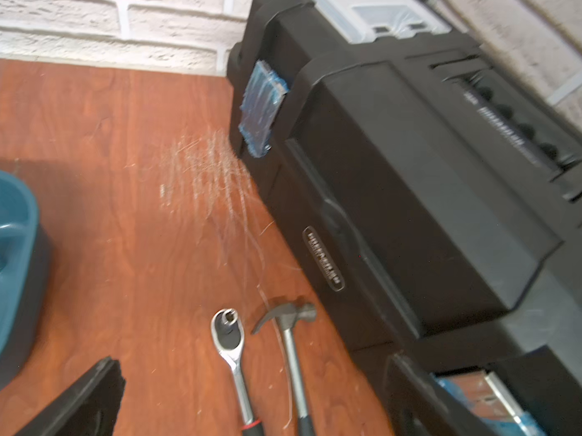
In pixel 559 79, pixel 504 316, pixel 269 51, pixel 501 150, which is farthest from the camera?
pixel 559 79

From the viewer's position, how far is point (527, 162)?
220mm

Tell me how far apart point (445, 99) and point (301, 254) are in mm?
172

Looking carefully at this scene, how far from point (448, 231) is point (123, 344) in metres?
0.255

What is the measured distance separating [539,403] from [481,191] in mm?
106

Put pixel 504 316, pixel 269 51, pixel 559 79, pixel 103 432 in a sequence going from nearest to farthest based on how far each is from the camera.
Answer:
pixel 103 432 → pixel 504 316 → pixel 269 51 → pixel 559 79

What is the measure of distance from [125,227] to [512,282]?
30.8 centimetres

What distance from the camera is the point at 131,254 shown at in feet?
0.857

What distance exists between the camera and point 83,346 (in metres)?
0.212

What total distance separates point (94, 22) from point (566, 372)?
56.2cm

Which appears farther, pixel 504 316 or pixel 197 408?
pixel 197 408

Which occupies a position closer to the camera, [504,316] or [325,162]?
[504,316]

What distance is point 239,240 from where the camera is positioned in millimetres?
306

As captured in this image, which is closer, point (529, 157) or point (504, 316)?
point (504, 316)

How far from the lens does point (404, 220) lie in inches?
7.30

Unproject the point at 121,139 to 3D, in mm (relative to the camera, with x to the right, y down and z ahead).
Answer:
(-212, -91, 323)

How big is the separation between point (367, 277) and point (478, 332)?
0.069 m

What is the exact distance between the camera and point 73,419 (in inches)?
2.56

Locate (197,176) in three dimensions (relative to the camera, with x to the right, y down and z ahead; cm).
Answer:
(-11.6, -4.8, 33.0)

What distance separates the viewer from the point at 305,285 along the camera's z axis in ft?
0.992

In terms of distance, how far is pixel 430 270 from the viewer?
0.591ft

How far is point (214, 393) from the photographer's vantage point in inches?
9.01

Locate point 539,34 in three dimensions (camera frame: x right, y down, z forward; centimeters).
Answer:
(30.7, -21.5, 39.1)
